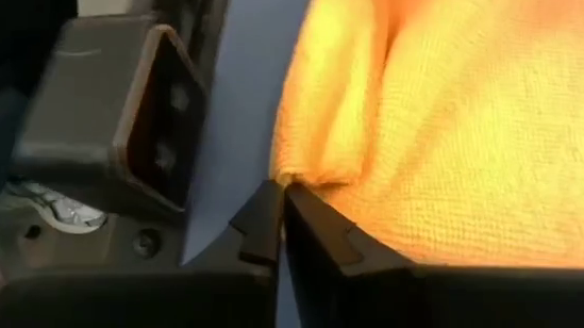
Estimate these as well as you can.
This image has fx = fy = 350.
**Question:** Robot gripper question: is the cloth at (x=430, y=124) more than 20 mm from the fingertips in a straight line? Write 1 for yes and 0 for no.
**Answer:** 1

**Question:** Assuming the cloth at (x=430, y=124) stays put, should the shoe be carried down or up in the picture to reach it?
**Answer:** up

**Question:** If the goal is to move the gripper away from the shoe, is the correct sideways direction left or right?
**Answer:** right

